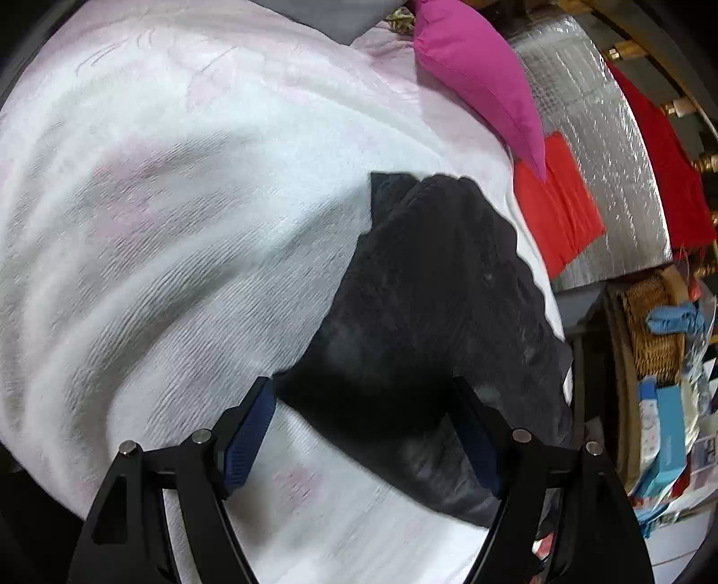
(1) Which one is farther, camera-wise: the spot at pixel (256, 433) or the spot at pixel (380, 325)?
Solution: the spot at pixel (380, 325)
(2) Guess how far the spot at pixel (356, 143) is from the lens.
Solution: 0.185 meters
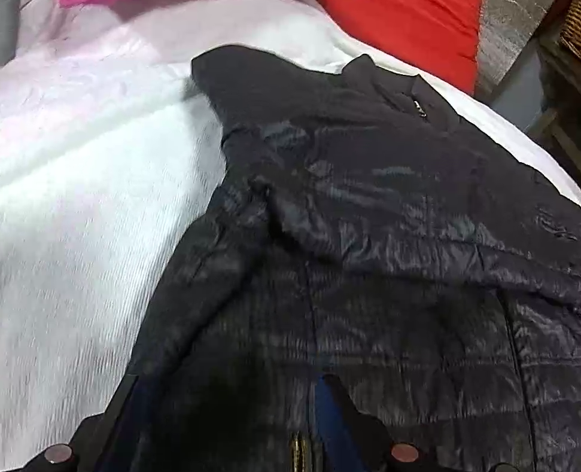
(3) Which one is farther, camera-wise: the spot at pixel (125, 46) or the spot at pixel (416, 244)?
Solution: the spot at pixel (125, 46)
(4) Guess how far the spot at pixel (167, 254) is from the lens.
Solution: 0.191 meters
